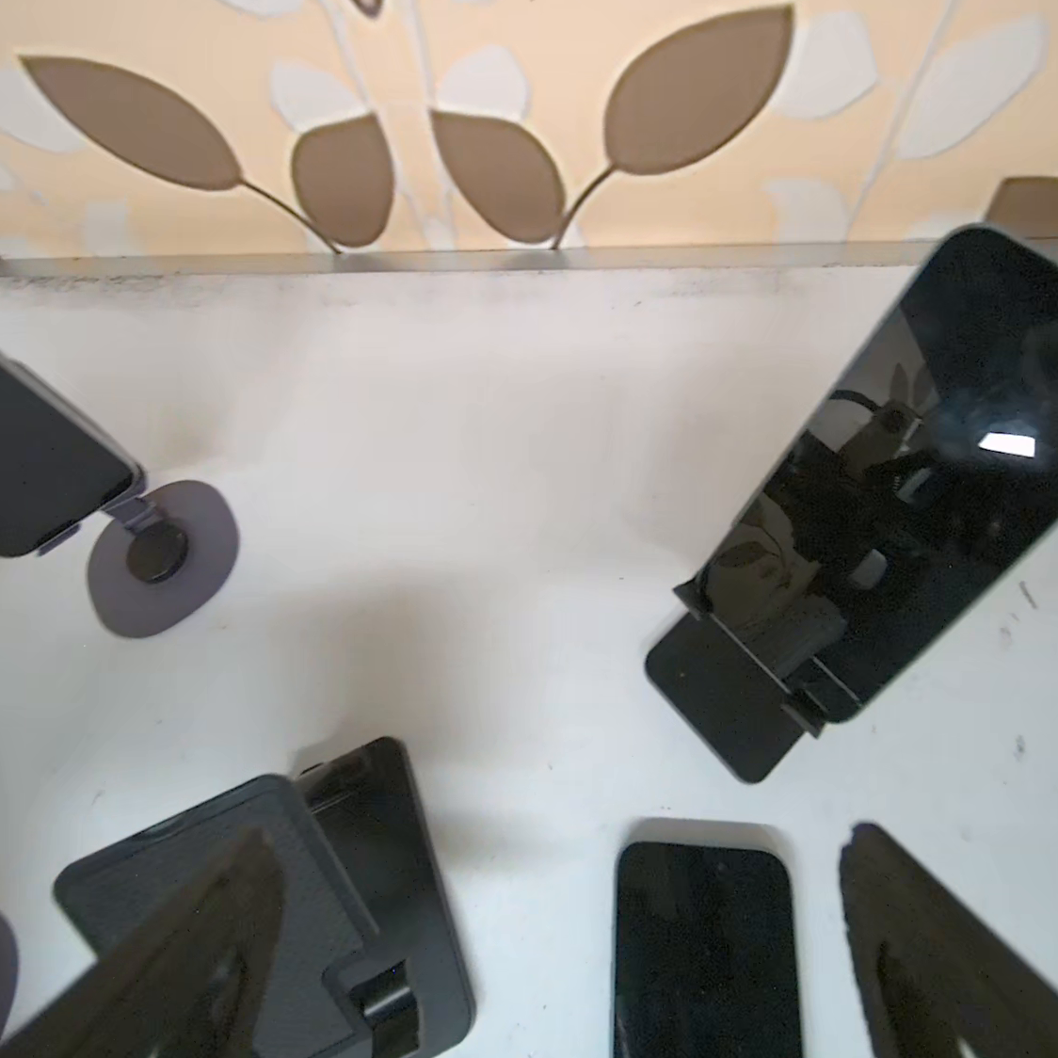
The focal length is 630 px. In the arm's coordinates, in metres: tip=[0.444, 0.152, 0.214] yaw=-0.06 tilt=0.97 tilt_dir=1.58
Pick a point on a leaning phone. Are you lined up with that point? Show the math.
Leaning phone: pixel (954, 460)
Going straight down, the gripper lands at: (596, 864)
Gap right in the image ≈ 0.114 m
Gap up in the image ≈ 0.098 m
Image right, in the arm's axes = (cos(yaw), sin(yaw)) = (cos(-0.06), sin(-0.06)) = (0.998, -0.060)
Image up, in the arm's axes = (-sin(yaw), cos(yaw)) = (0.060, 0.998)
Move = gap right · image right + gap up · image up = 0.114 · (0.998, -0.060) + 0.098 · (0.060, 0.998) = (0.120, 0.091) m
Target = tip + move = (0.444, 0.152) + (0.120, 0.091) = (0.564, 0.243) m
Length of the move = √(0.120² + 0.091²) = 0.151 m
Lined up (within 0.02 m)? 0.151 ≥ 0.02, so no
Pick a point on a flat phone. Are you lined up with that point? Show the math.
Flat phone: pixel (705, 959)
Going straight down, the gripper lands at: (596, 864)
Gap right in the image ≈ 0.042 m
Gap up in the image ≈ -0.032 m
Image right, in the arm's axes = (cos(yaw), sin(yaw)) = (cos(-0.06), sin(-0.06)) = (0.998, -0.060)
Image up, in the arm's axes = (-sin(yaw), cos(yaw)) = (0.060, 0.998)
Move = gap right · image right + gap up · image up = 0.042 · (0.998, -0.060) + (-0.032) · (0.060, 0.998) = (0.040, -0.034) m
Target = tip + move = (0.444, 0.152) + (0.040, -0.034) = (0.484, 0.118) m
Length of the move = √(0.040² + (-0.034)²) = 0.052 m
Lined up (within 0.02 m)? 0.052 ≥ 0.02, so no
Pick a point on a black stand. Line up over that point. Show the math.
Black stand: pixel (719, 705)
Going straight down, the gripper lands at: (596, 864)
Gap right in the image ≈ 0.058 m
Gap up in the image ≈ 0.059 m
Image right, in the arm's axes = (cos(yaw), sin(yaw)) = (cos(-0.06), sin(-0.06)) = (0.998, -0.060)
Image up, in the arm's axes = (-sin(yaw), cos(yaw)) = (0.060, 0.998)
Move = gap right · image right + gap up · image up = 0.058 · (0.998, -0.060) + 0.059 · (0.060, 0.998) = (0.061, 0.055) m
Target = tip + move = (0.444, 0.152) + (0.061, 0.055) = (0.505, 0.207) m
Length of the move = √(0.061² + 0.055²) = 0.082 m
Already lined up (within 0.02 m)? 0.082 ≥ 0.02, so no
